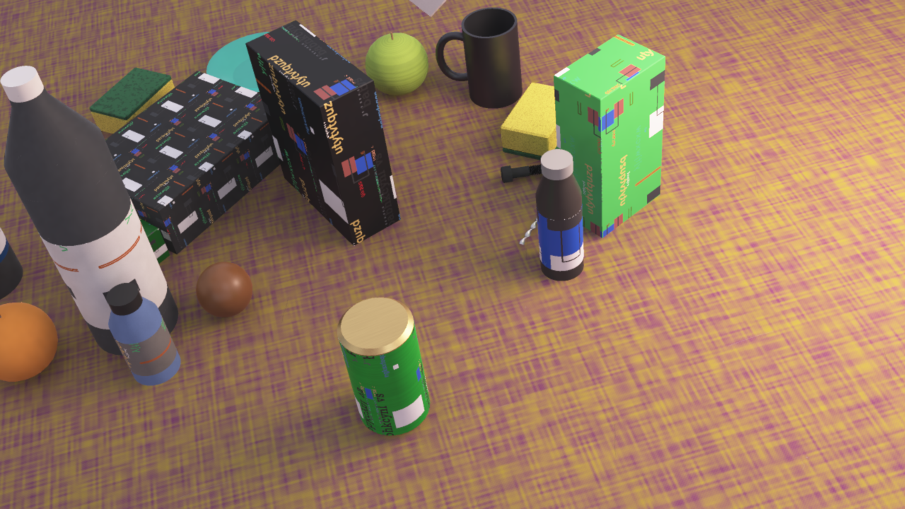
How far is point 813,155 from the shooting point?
116.8 cm

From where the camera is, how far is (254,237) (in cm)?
117.3

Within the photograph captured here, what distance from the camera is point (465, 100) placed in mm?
1312

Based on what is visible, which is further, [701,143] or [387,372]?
[701,143]

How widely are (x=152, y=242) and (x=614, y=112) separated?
51.2cm

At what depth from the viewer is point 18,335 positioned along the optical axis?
1013 millimetres

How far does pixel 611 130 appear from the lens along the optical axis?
3.359ft

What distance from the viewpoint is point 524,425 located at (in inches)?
37.50

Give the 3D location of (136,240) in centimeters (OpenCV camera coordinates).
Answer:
(-30.0, -1.4, 100.2)

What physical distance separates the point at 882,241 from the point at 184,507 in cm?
72.4

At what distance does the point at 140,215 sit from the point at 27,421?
0.838ft

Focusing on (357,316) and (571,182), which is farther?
(571,182)

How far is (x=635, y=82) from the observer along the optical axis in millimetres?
1011

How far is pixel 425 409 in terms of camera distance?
0.96 metres

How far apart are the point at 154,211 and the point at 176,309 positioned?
113mm

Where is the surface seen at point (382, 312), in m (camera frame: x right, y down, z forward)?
(-0.060, 0.049, 0.904)

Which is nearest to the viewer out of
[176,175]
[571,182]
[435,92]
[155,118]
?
[571,182]
